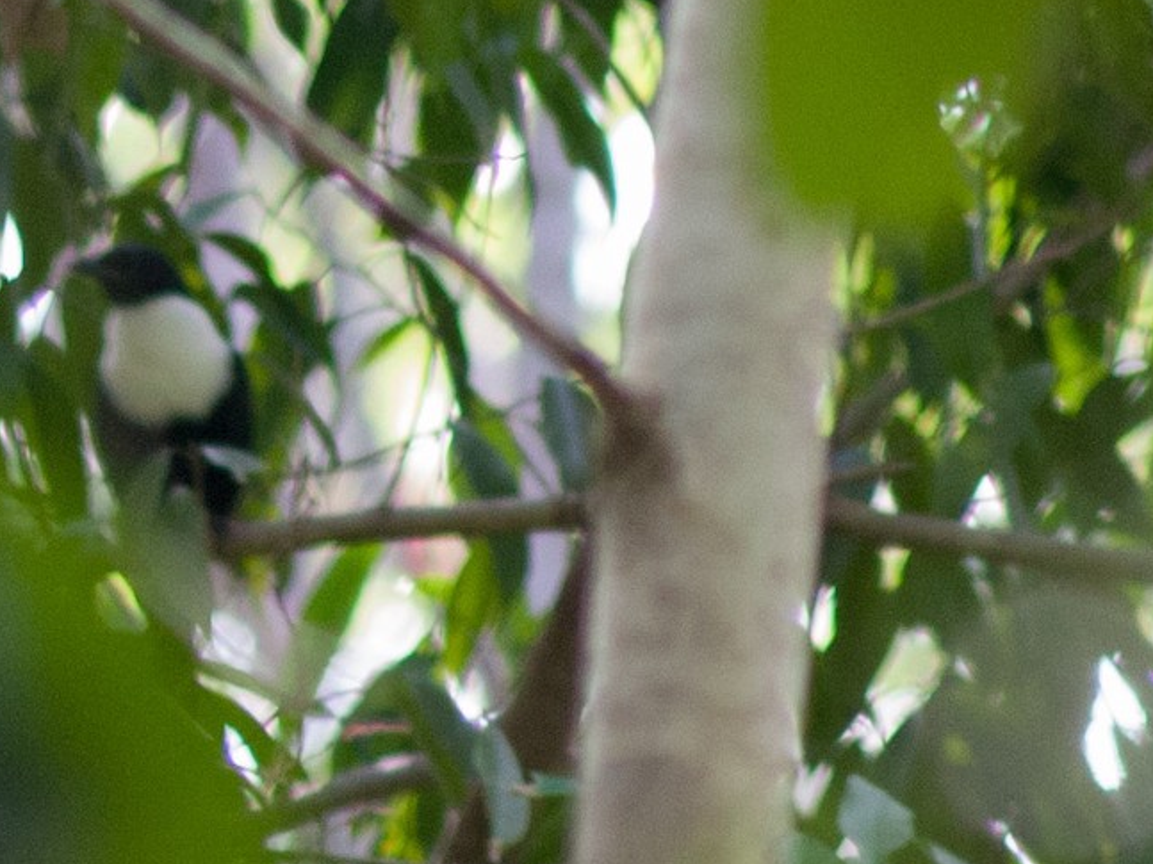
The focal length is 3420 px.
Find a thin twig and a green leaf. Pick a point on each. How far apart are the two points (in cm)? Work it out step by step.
Thin twig: at (403, 526), depth ≈ 207.1 cm
Green leaf: at (490, 485), depth ≈ 222.2 cm
Offset across the image ≈ 6.9 cm
Depth offset = 222.2 − 207.1 = 15.1 cm
Total distance = √(offset across the image² + depth offset²) = √(6.9² + 15.1²) = 16.6 cm
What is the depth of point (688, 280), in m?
1.218
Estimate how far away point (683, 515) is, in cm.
120.0
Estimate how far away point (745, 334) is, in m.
1.216
